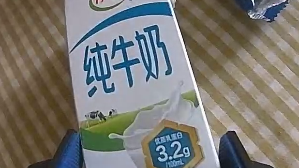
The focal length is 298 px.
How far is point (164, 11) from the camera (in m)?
0.13
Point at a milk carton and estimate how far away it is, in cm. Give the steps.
Pixel: (135, 87)
Endpoints: (75, 106), (194, 78)
Apparent size = sqrt((194 - 75)^2 + (106 - 78)^2) = 122 px
Physical size: about 5.0 cm
Depth = focal length * physical size / apparent size = 298 * 5.0 / 122 = 12.2 cm
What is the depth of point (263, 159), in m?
0.13
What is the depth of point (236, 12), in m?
0.16
